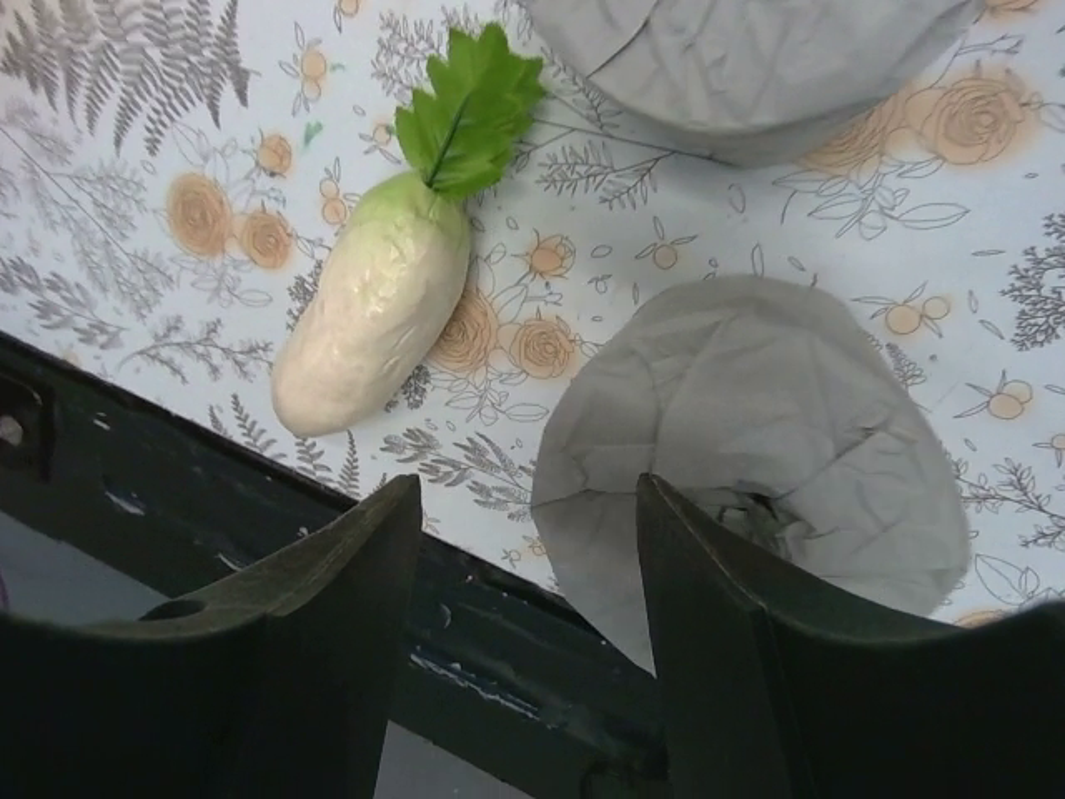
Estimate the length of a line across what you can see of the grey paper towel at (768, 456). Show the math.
Real span: about 9.6 cm
Edge pixels: (532, 505), (927, 424)
Apparent span = sqrt((927 - 532)^2 + (505 - 424)^2) = 403 px
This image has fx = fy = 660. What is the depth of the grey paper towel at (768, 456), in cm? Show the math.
Distance from the camera = focal length * real span / apparent span = 660 * 9.6 / 403 = 15.7 cm
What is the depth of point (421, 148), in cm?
23.9
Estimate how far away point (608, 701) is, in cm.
32.9
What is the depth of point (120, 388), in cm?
37.9
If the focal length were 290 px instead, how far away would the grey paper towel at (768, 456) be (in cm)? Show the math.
Distance from the camera = focal length * real span / apparent span = 290 * 9.6 / 403 = 6.9 cm
